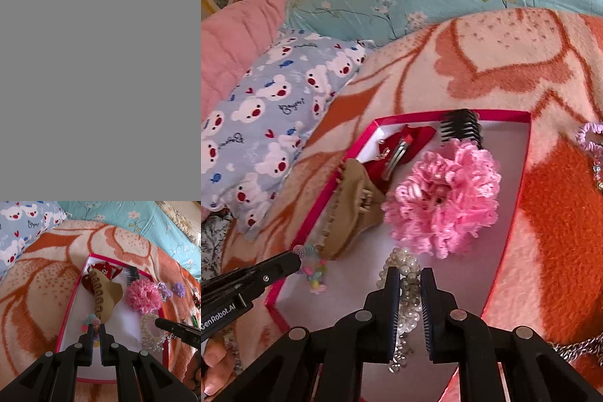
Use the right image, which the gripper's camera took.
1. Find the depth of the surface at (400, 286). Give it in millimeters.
106
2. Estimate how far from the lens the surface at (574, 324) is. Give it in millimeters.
98
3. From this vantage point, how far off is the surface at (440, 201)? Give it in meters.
0.150
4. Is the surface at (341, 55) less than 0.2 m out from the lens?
nope
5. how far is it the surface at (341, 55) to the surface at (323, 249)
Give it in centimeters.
47.8
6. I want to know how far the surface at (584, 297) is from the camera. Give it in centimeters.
10.4
